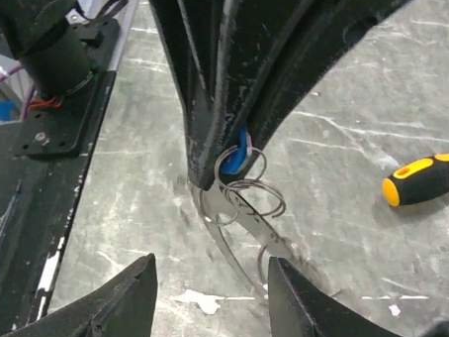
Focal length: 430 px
Prompt: Which way is the yellow-and-black screwdriver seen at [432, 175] from the fingertips, left or right, and how far?
[A] 14cm right
[B] 14cm left
Response: A

Prompt: Suppose you drive the end effector forward by 8cm. Would you still come up short of the yellow-and-black screwdriver?
[A] No
[B] Yes
Response: B

